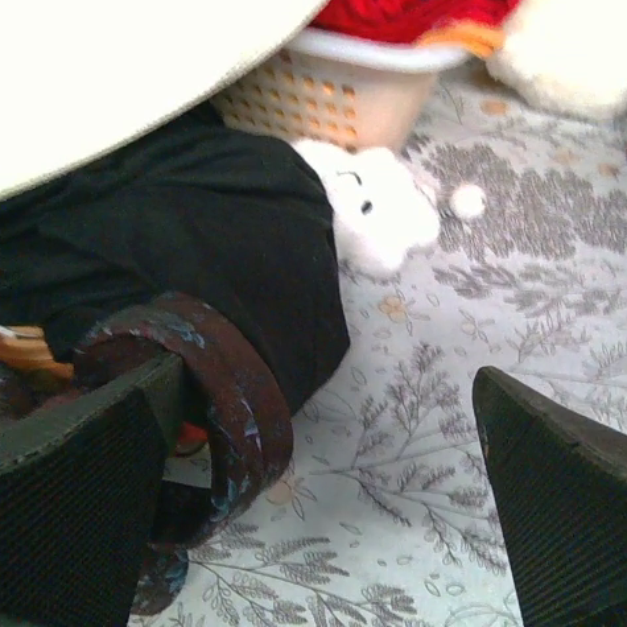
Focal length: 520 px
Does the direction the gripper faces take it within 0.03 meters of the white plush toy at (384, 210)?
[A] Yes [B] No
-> B
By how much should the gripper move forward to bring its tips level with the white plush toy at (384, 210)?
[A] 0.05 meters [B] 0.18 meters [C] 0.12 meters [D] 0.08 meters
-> C
